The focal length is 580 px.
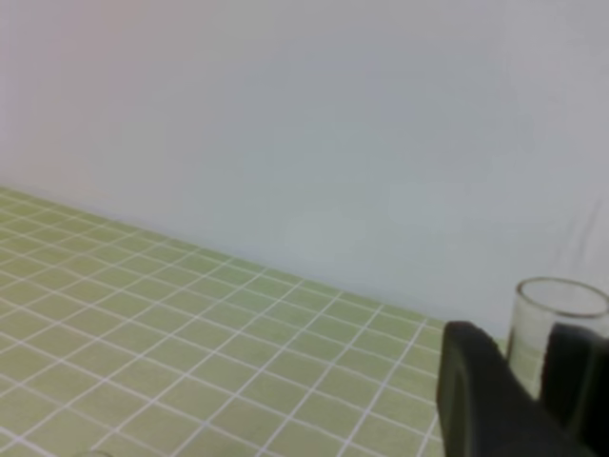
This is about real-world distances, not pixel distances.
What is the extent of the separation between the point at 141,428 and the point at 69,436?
47mm

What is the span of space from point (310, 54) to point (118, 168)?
315 mm

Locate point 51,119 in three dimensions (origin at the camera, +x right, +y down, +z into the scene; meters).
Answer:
(-0.327, -0.169, 0.789)

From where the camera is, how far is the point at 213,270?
2.189 ft

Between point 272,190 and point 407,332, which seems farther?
point 272,190

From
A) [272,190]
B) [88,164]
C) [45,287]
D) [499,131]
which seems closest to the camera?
[499,131]

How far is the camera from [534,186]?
0.532m

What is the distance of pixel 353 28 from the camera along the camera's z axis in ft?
1.812

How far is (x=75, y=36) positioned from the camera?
72.8 centimetres

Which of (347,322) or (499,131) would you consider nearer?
(499,131)

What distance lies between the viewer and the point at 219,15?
618 millimetres

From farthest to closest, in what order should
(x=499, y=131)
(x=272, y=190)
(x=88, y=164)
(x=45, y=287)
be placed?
(x=88, y=164)
(x=272, y=190)
(x=45, y=287)
(x=499, y=131)

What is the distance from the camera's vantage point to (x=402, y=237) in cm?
60.9

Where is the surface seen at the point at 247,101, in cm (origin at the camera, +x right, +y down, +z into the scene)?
(-5.0, -15.7, 63.6)

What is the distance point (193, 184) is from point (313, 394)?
33.5 cm

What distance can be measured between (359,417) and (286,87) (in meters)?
0.342

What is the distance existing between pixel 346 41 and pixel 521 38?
0.520 ft

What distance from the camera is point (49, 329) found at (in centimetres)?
51.3

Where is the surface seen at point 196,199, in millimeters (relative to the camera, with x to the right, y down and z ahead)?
(-120, -55, 715)

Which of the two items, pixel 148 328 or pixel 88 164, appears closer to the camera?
pixel 148 328

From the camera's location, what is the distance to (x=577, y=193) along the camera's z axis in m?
0.517

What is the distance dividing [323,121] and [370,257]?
0.156 meters

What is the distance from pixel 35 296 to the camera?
0.566 m
